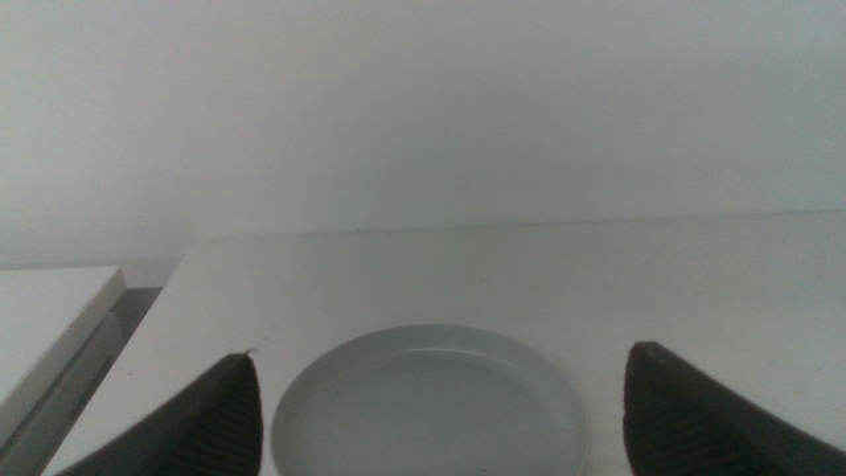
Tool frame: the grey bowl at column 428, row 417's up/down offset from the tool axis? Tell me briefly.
Around 17.7 centimetres down, I think.
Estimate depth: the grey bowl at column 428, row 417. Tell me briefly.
It's roughly 39.2 centimetres from the lens.
